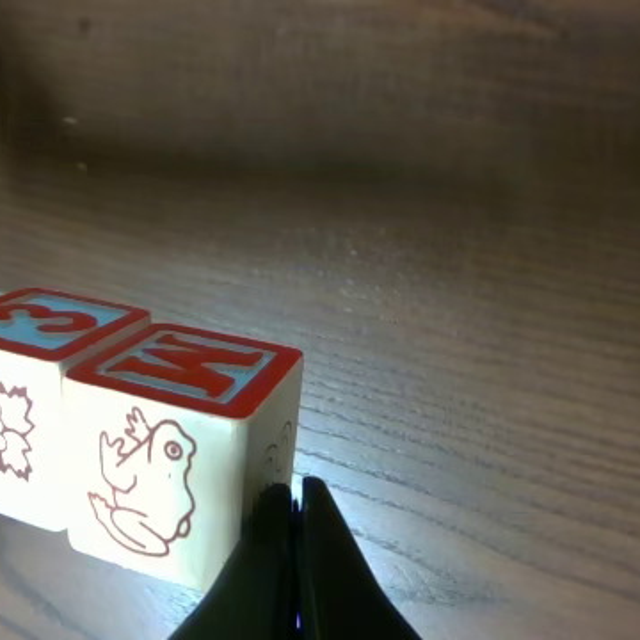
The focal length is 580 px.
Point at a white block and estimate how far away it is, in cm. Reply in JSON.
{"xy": [182, 400], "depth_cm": 8.0}
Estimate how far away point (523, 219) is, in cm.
18.3
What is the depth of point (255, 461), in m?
0.082
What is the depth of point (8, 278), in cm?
22.3
